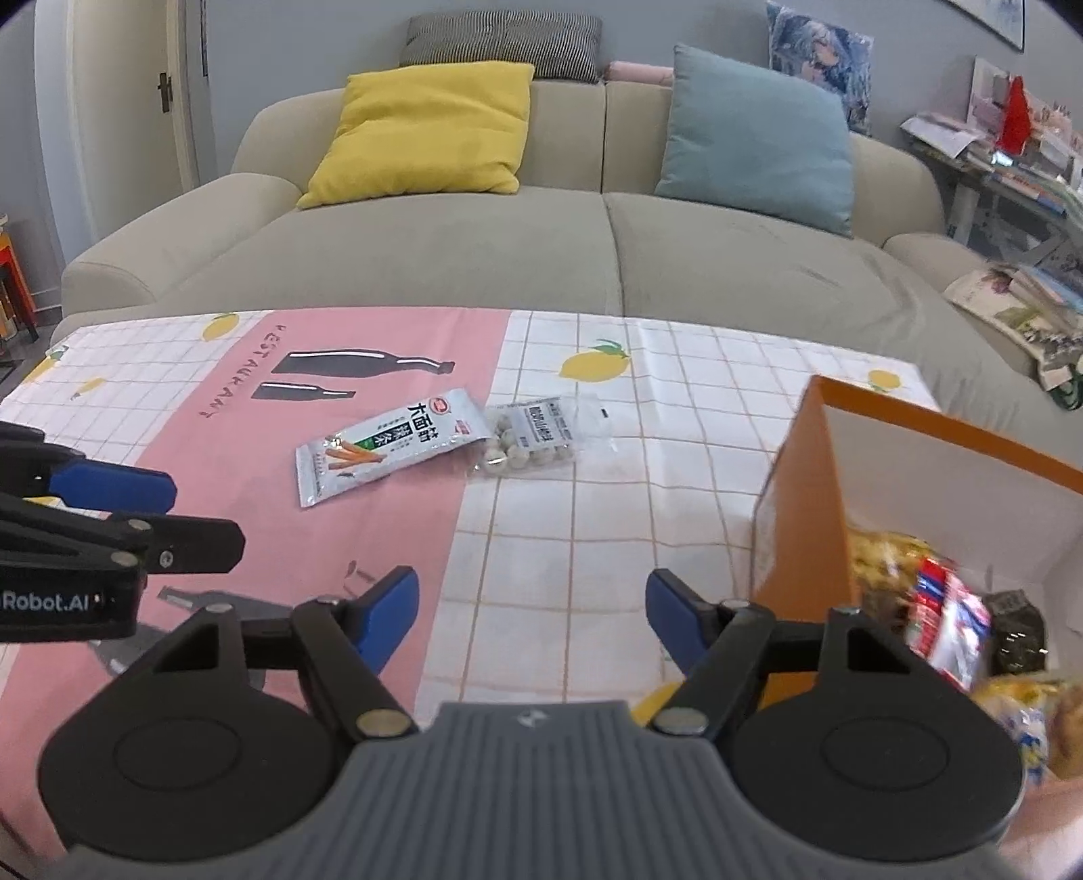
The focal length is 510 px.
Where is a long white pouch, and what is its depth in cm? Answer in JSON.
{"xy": [390, 447], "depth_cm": 33.5}
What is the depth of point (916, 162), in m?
0.91
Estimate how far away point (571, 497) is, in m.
0.33
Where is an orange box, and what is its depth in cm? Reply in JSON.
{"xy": [806, 541], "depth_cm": 19.3}
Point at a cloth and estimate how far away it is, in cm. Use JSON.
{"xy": [556, 541], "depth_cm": 29.8}
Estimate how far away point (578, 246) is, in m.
0.68
